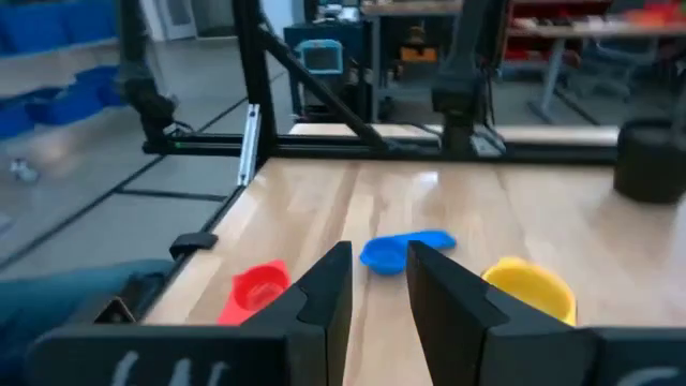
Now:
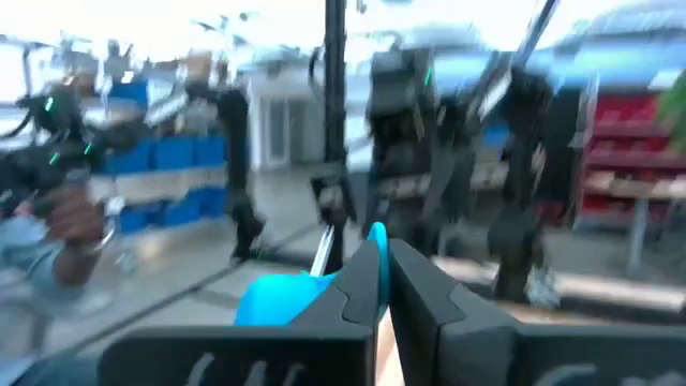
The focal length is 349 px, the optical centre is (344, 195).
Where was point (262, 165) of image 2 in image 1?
[163, 36]
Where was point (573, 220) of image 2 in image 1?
[498, 67]
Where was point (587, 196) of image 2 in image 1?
[510, 41]
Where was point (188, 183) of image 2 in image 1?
[73, 67]
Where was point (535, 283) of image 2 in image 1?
[479, 141]
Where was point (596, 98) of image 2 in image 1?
out of view
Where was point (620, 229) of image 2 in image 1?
[535, 73]
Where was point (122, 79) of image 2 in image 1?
out of view
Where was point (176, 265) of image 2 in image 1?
[89, 165]
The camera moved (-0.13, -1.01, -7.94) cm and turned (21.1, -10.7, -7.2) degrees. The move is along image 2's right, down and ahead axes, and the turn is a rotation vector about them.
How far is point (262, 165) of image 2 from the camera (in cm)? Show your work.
Match in image 1: (163, 36)
Lens distortion: small
Corrected for the turn = (163, 36) rotated by (-21.1, 10.7, 7.2) degrees = (262, 166)
Shift in y = 166 - 165 = 1 px, too small to triangulate
Depth ~ 515.7 cm
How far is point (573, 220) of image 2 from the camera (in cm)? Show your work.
Match in image 1: (498, 67)
Lens distortion: small
Corrected for the turn = (498, 67) rotated by (-21.1, 10.7, 7.2) degrees = (580, 220)
Shift in x = 580 - 573 = 7 px, too small to triangulate
Depth ~ 337.1 cm
